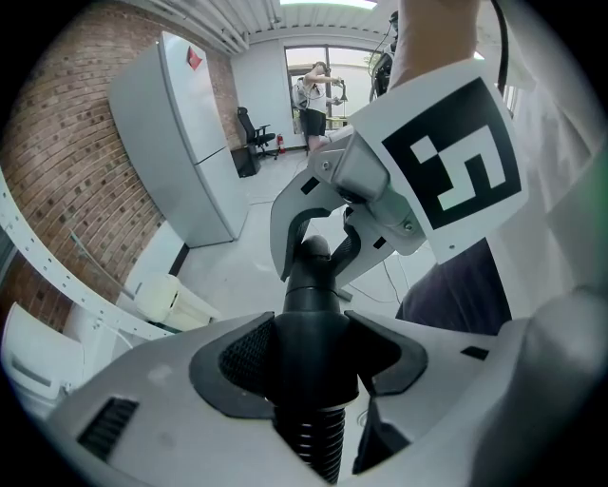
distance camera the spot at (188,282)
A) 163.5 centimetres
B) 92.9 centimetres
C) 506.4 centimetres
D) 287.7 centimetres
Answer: B
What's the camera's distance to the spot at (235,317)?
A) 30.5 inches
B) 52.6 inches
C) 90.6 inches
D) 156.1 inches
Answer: A
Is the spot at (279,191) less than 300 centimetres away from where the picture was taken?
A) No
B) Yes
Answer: B
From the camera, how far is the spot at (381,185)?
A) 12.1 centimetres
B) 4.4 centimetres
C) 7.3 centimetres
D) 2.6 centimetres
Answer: C
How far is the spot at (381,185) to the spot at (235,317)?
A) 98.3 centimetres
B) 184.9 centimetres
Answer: A
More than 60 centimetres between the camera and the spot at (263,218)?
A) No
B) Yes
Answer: B
